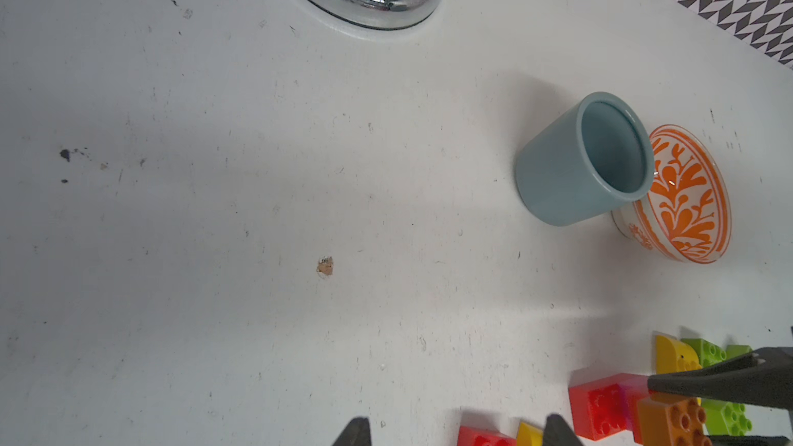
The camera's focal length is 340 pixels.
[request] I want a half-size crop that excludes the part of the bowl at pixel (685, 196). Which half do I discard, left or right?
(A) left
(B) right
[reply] (B) right
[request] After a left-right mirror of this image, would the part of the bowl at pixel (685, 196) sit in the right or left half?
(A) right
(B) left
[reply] (B) left
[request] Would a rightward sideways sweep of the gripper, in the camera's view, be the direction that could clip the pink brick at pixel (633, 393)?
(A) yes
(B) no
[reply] (A) yes
